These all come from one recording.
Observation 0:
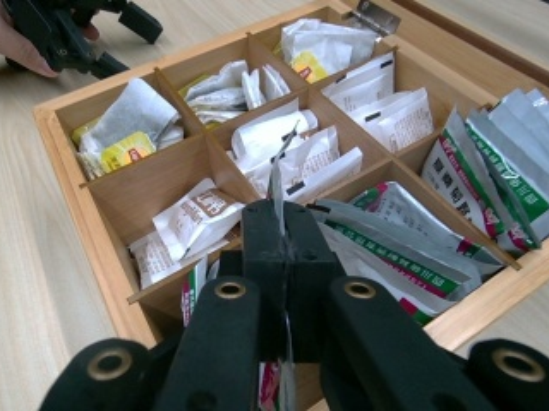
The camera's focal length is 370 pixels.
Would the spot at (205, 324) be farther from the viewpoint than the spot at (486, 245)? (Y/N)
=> N
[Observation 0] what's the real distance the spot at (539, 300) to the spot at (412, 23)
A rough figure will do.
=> 19 centimetres
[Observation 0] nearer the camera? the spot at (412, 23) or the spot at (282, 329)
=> the spot at (282, 329)
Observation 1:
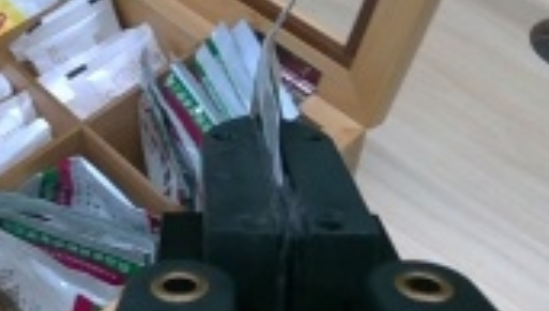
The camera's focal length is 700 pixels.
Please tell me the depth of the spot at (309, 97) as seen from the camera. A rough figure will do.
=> 29 centimetres
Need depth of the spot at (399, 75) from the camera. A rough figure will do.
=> 27 centimetres
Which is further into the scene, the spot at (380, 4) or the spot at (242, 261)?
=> the spot at (380, 4)
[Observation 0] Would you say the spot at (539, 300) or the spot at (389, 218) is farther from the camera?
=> the spot at (539, 300)
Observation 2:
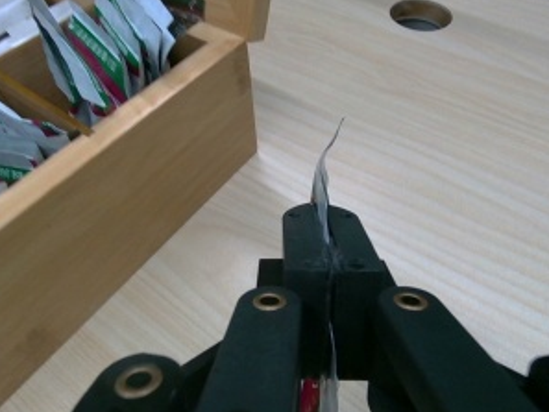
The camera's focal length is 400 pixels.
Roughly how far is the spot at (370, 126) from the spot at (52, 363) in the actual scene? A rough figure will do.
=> 21 centimetres
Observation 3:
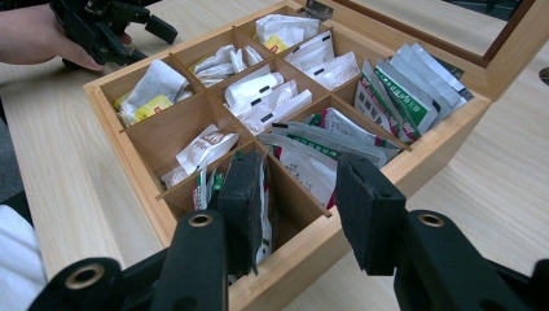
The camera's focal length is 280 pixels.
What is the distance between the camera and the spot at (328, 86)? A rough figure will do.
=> 25 centimetres
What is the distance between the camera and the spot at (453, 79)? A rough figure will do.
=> 19 centimetres
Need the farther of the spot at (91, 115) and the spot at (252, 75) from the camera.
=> the spot at (91, 115)
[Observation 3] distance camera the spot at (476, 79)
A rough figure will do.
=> 20 centimetres
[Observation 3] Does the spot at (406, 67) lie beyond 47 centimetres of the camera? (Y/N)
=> N
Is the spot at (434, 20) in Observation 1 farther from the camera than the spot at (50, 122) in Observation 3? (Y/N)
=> Y
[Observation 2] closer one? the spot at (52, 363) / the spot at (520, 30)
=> the spot at (52, 363)
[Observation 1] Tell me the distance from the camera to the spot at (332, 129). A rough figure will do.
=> 28 centimetres
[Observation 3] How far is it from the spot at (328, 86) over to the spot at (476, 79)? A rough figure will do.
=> 11 centimetres
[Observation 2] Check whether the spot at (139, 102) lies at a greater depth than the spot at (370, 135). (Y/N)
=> N
